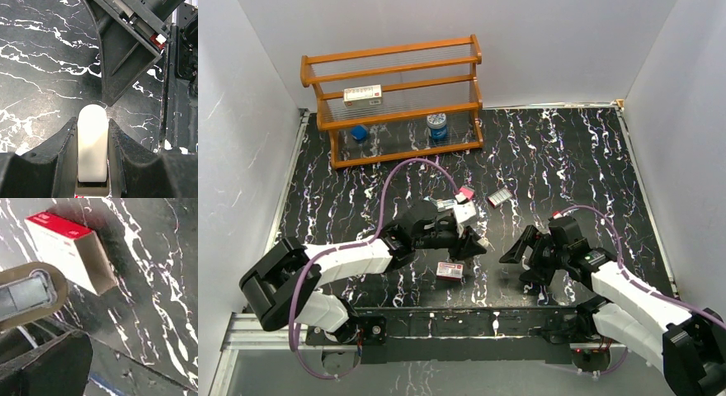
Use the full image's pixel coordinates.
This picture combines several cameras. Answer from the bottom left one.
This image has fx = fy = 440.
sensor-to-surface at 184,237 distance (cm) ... 18.4
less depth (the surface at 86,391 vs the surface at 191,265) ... surface at 191,265
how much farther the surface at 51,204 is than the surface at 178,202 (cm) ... 12.1
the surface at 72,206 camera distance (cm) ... 26.9
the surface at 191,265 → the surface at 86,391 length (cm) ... 38.5
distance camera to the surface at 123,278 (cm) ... 26.4
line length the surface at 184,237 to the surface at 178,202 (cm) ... 1.7
